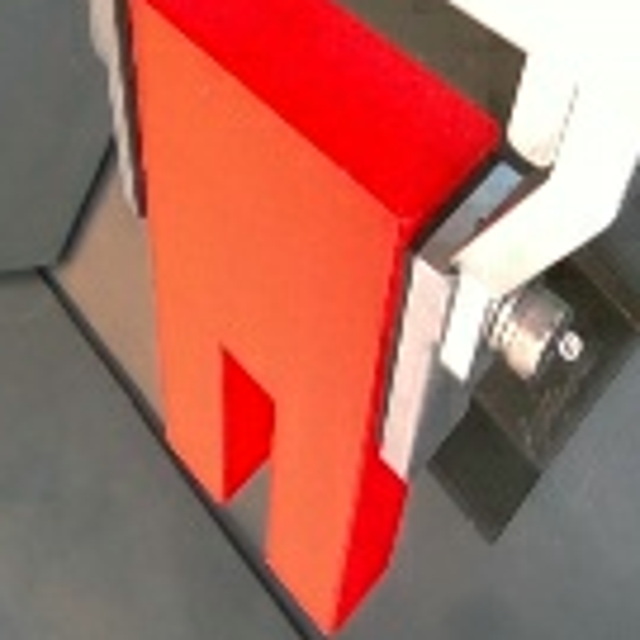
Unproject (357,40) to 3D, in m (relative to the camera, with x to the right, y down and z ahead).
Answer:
(0.006, -0.034, 0.126)

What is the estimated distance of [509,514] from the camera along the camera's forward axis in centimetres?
36.5

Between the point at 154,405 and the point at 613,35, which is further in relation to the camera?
the point at 154,405

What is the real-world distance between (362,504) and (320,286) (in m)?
0.040

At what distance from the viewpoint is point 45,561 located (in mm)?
420

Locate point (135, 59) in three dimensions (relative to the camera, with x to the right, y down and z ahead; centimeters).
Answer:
(-3.5, -3.7, 14.1)

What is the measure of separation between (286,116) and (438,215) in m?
0.025

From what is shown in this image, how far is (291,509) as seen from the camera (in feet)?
0.534

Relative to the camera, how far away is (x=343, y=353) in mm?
125

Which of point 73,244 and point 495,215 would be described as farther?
point 73,244

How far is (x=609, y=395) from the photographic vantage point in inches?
14.70

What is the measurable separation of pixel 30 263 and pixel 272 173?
16.12 inches

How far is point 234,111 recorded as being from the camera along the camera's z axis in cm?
12.2

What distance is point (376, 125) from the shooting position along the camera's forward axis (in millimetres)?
115

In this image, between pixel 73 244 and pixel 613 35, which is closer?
pixel 613 35

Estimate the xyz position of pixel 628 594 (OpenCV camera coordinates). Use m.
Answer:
(0.152, 0.103, 0.372)

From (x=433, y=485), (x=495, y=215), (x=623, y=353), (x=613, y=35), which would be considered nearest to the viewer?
(x=613, y=35)

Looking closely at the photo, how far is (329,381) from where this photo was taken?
0.133 m

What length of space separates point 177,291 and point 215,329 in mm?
12

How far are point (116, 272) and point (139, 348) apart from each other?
0.134 ft

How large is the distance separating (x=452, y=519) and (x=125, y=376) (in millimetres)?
224

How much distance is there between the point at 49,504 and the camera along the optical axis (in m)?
0.435

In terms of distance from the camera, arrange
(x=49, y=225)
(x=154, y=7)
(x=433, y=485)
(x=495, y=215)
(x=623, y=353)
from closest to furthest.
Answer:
(x=495, y=215) < (x=154, y=7) < (x=623, y=353) < (x=433, y=485) < (x=49, y=225)
